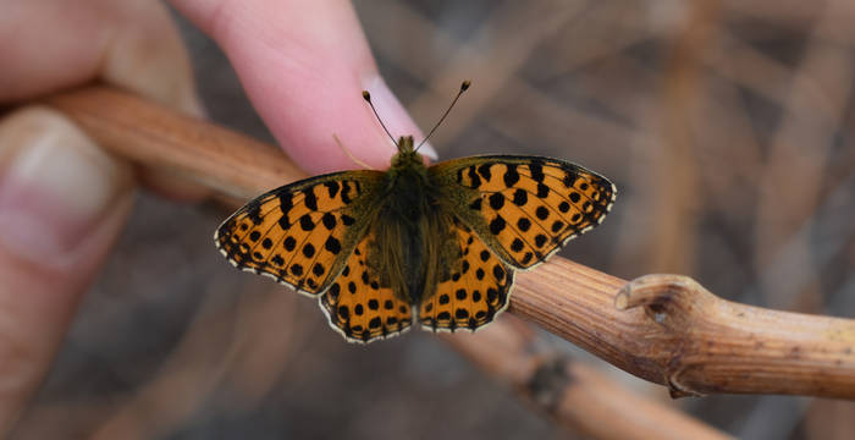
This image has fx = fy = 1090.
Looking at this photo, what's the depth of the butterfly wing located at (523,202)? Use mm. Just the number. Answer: 108
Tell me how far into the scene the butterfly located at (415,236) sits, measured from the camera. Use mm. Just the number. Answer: 115
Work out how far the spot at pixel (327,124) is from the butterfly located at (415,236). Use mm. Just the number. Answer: 17
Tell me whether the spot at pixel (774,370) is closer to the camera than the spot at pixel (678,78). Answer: Yes
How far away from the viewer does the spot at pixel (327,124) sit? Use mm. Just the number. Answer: 122
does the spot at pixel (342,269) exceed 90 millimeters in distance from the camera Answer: Yes
